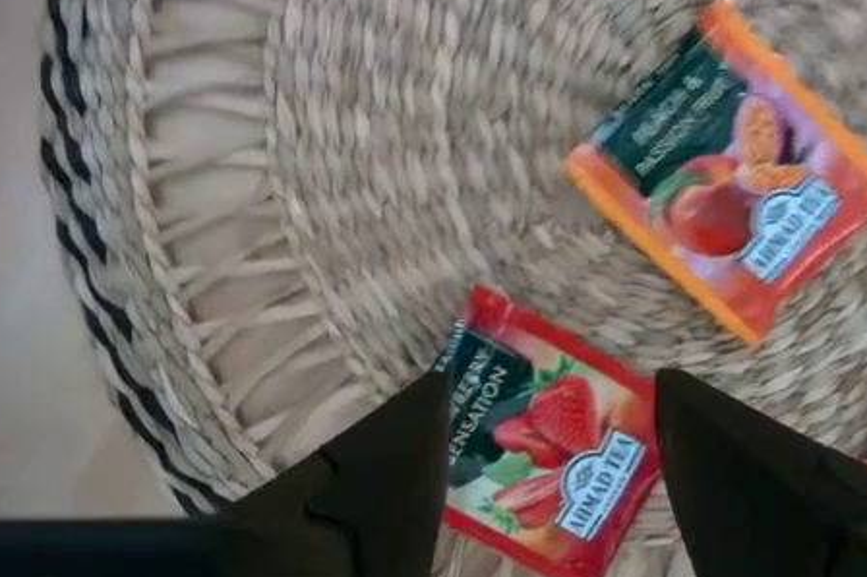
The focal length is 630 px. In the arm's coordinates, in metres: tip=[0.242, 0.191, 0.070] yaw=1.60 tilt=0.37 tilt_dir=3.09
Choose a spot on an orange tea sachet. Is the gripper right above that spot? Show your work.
Orange tea sachet: at (720, 167)
Spot straight below the gripper: (530, 366)
Offset right in the picture ≈ 0.052 m
Offset up in the picture ≈ 0.054 m
Picture right, in the arm's axes = (cos(yaw), sin(yaw)) = (cos(1.60), sin(1.60)) = (-0.029, 1.000)
Picture up, in the arm's axes = (-sin(yaw), cos(yaw)) = (-1.000, -0.029)
Move = offset right × picture right + offset up × picture up = 0.052 × (-0.029, 1.000) + 0.054 × (-1.000, -0.029) = (-0.056, 0.050) m
Target = tip + move = (0.242, 0.191) + (-0.056, 0.050) = (0.186, 0.241) m
Length of the move = √((-0.056)² + 0.050²) = 0.075 m
Lined up (within 0.02 m)? 0.075 ≥ 0.02, so no
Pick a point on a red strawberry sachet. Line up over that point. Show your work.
Red strawberry sachet: at (554, 454)
Spot straight below the gripper: (530, 366)
Offset right in the picture ≈ 0.007 m
Offset up in the picture ≈ -0.024 m
Picture right, in the arm's axes = (cos(yaw), sin(yaw)) = (cos(1.60), sin(1.60)) = (-0.029, 1.000)
Picture up, in the arm's axes = (-sin(yaw), cos(yaw)) = (-1.000, -0.029)
Move = offset right × picture right + offset up × picture up = 0.007 × (-0.029, 1.000) + (-0.024) × (-1.000, -0.029) = (0.024, 0.008) m
Target = tip + move = (0.242, 0.191) + (0.024, 0.008) = (0.266, 0.199) m
Length of the move = √(0.024² + 0.008²) = 0.025 m
Already lined up (within 0.02 m)? 0.025 ≥ 0.02, so no
